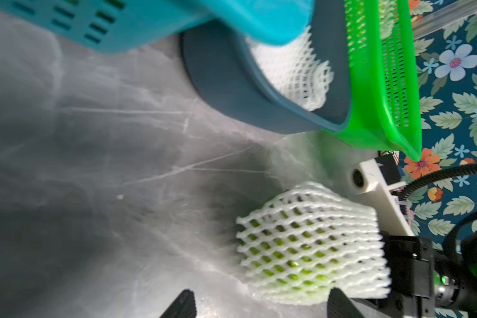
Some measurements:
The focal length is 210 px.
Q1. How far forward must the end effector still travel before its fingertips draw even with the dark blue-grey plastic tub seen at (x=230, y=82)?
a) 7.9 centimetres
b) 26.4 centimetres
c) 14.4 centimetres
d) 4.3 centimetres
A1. a

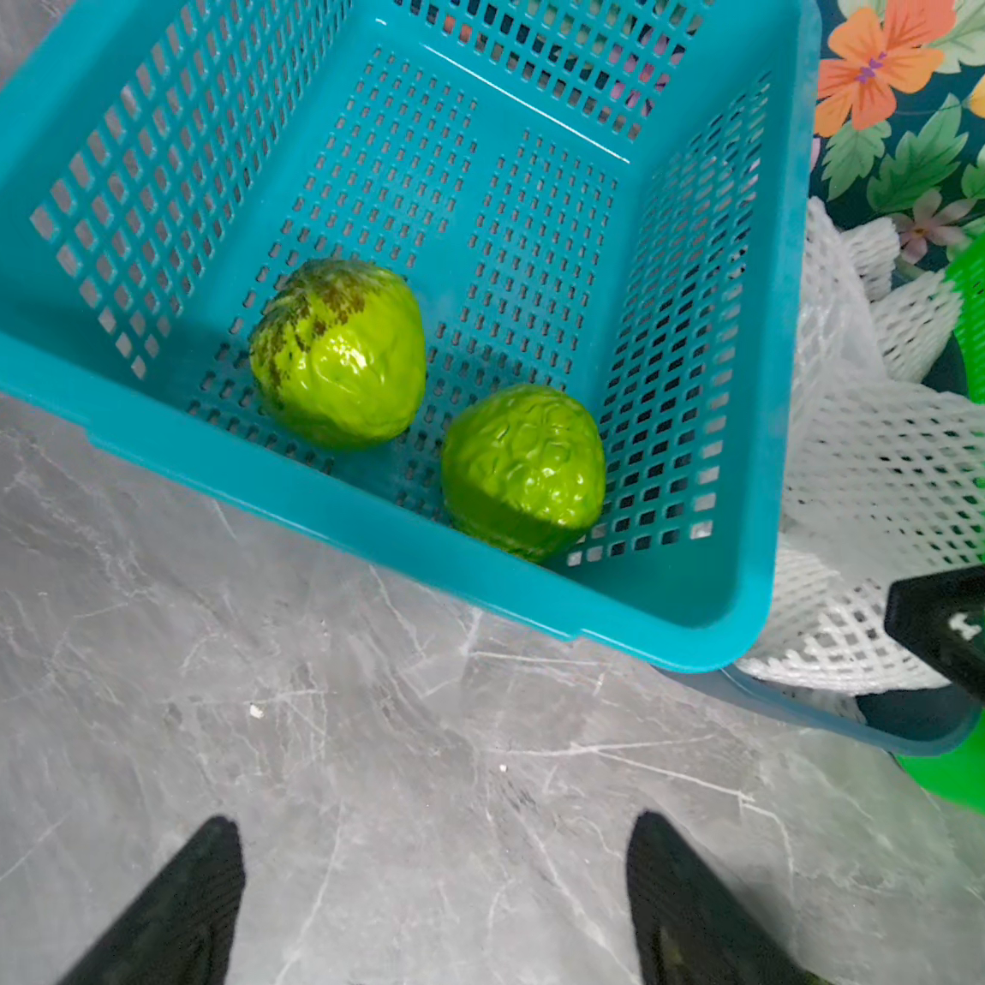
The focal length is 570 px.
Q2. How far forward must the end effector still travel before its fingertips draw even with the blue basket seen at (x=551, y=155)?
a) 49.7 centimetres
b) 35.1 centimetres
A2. b

